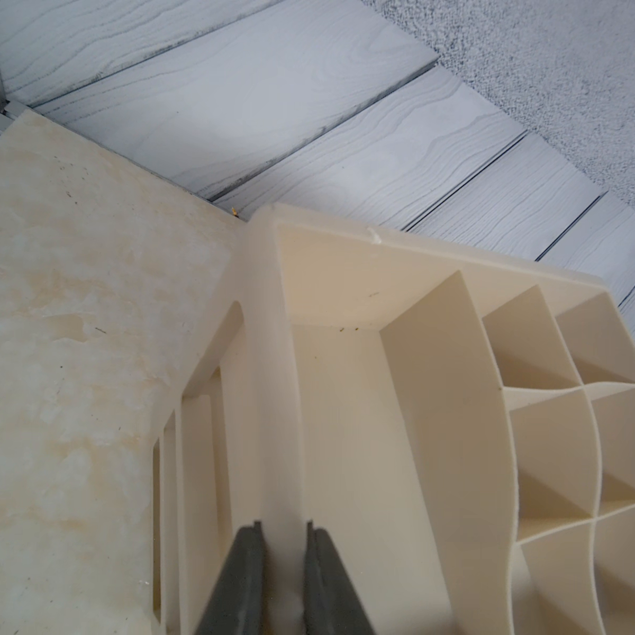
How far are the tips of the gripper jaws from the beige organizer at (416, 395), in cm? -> 11.2 centimeters
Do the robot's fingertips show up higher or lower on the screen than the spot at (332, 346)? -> lower
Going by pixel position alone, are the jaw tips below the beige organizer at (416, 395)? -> yes
